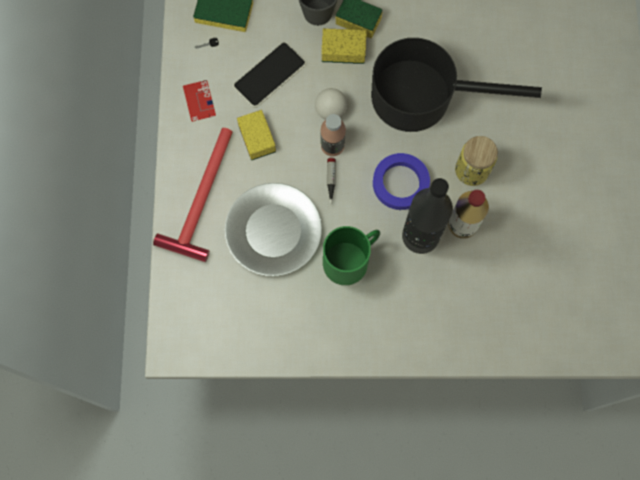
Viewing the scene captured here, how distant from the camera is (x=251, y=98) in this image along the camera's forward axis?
6.112ft

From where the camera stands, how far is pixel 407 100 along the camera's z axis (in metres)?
1.866

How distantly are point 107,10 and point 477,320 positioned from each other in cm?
119.0

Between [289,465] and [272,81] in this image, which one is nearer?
[272,81]

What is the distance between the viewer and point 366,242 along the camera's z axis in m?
1.688

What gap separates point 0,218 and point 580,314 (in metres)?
1.088

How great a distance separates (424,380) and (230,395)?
51.1 cm

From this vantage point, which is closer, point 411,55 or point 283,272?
point 283,272

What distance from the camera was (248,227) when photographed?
1.791 m

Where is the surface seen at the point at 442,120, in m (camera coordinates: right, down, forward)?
(0.255, -0.249, 1.858)

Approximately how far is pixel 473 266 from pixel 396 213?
7.36 inches

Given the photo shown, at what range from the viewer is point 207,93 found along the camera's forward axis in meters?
1.874

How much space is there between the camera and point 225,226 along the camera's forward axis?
70.01 inches

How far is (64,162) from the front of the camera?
1.825 metres

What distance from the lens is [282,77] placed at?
1.876m

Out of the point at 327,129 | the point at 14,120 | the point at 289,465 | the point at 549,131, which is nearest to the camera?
the point at 14,120

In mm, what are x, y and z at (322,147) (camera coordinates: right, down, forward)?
(5, -189, 1820)

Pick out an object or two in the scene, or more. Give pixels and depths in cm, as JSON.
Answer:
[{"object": "card", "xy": [199, 100], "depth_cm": 187.0}, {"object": "marker", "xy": [331, 177], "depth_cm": 180.4}]
